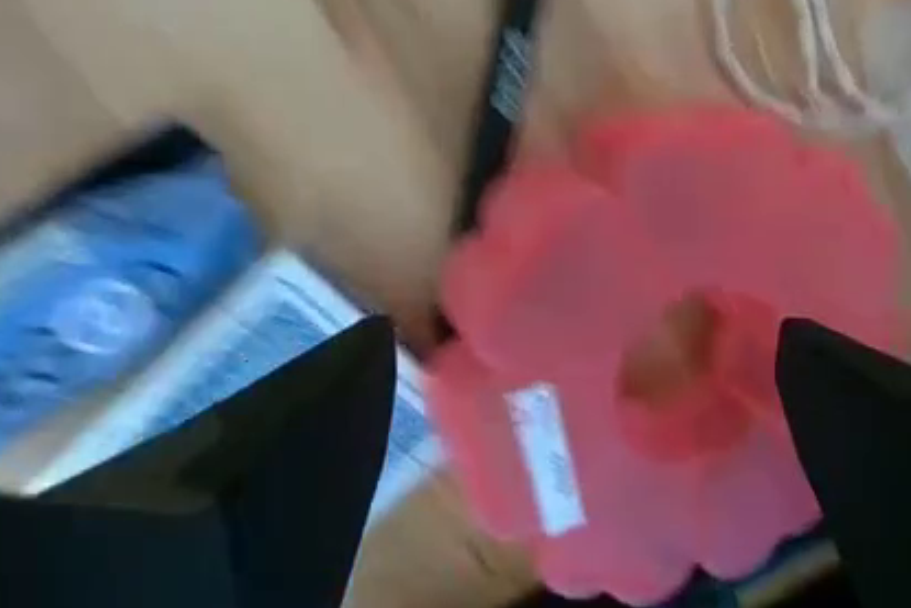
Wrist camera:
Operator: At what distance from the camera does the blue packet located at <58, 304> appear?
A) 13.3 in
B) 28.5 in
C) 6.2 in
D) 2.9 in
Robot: C) 6.2 in
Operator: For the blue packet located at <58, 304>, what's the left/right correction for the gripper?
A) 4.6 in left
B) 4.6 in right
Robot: A) 4.6 in left
